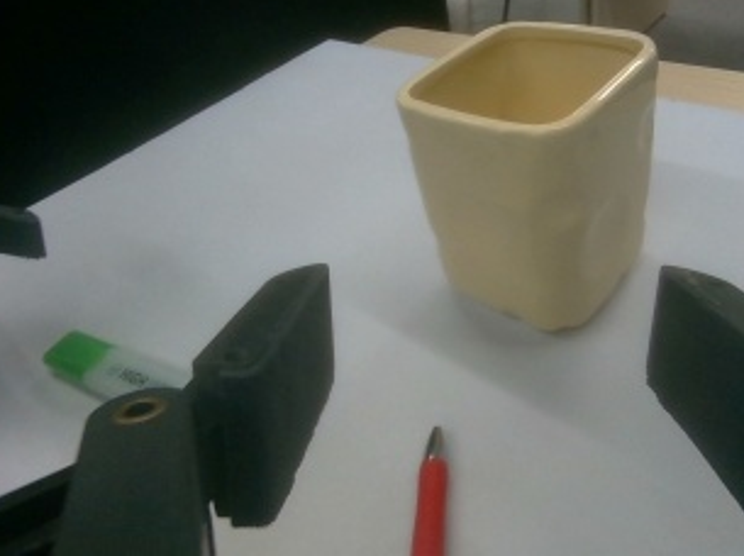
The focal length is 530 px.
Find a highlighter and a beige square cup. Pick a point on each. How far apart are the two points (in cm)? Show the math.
Highlighter: at (101, 367), depth ≈ 27.4 cm
Beige square cup: at (528, 108), depth ≈ 26.3 cm
Offset across the image ≈ 25.6 cm
Depth offset = 27.4 - 26.3 = 1.1 cm
Total distance = √(offset across the image² + depth offset²) = √(25.6² + 1.1²) = 25.6 cm
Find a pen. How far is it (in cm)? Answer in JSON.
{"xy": [430, 503], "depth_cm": 19.4}
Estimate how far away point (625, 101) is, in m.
0.192
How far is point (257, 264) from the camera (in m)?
0.332
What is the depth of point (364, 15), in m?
1.187
